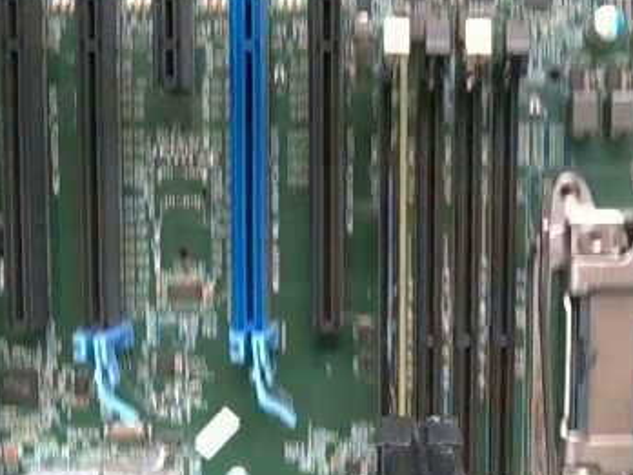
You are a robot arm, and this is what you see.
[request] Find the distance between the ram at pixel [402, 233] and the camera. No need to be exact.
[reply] Close to 20 centimetres.
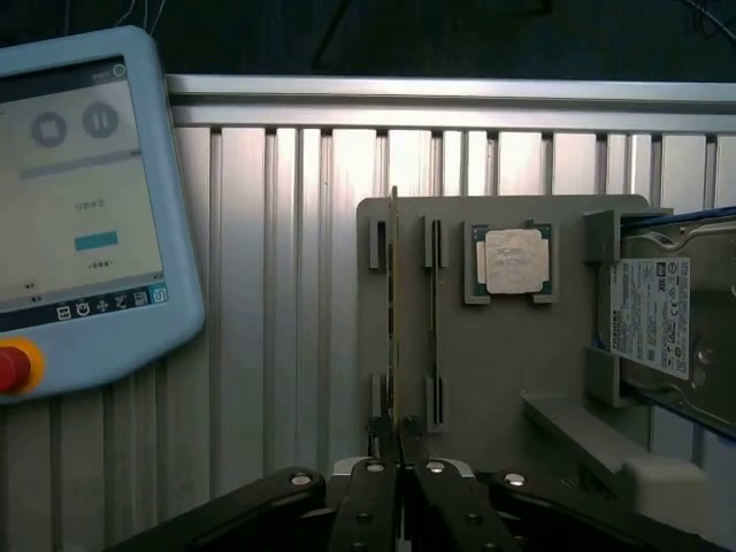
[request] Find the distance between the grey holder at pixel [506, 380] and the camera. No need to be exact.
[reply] Close to 32 centimetres.
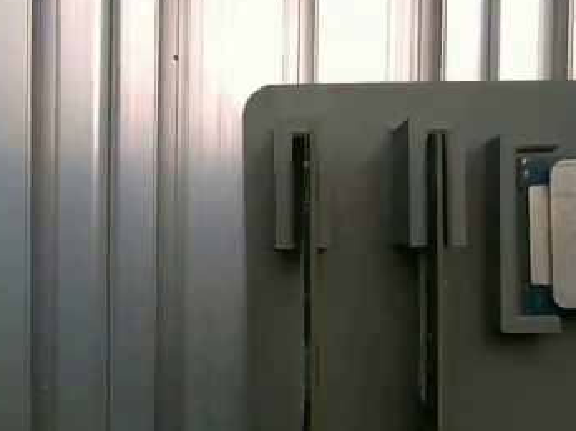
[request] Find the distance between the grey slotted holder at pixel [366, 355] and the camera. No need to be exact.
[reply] Close to 20 centimetres.
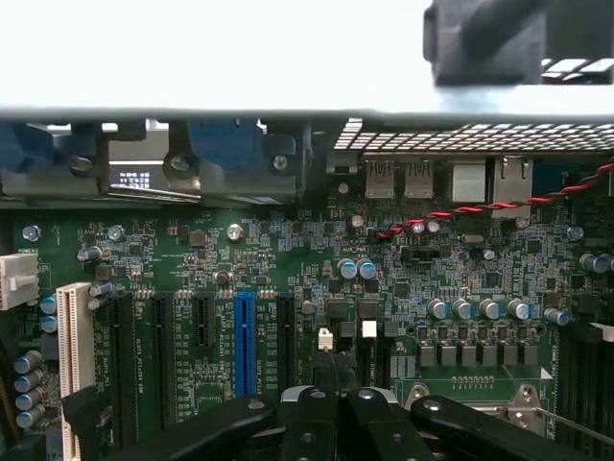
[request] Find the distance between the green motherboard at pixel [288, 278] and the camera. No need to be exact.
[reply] Close to 19 centimetres.
